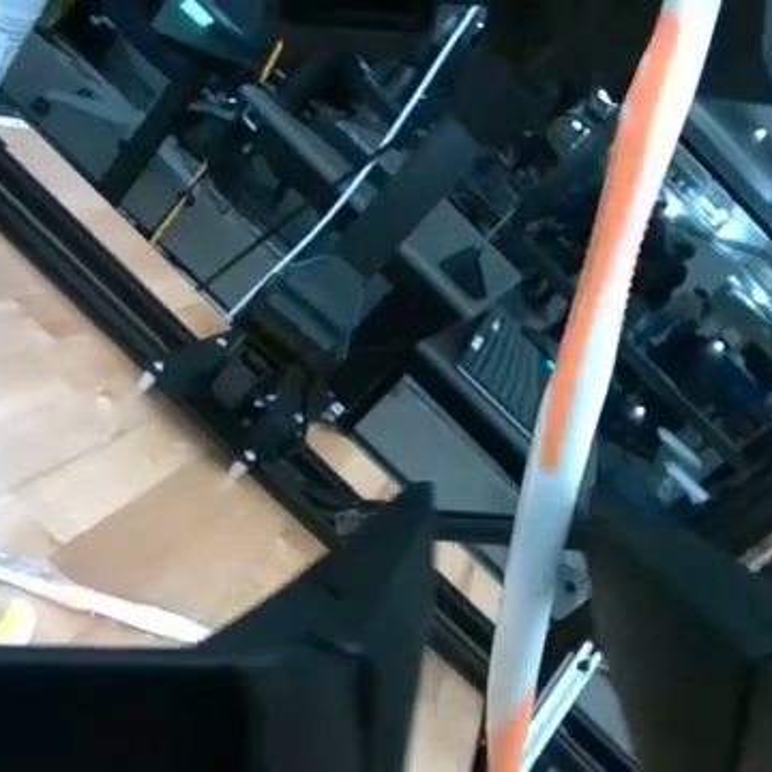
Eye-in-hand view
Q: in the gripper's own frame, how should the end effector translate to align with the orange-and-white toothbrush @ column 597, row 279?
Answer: Right by 14 millimetres / up by 35 millimetres
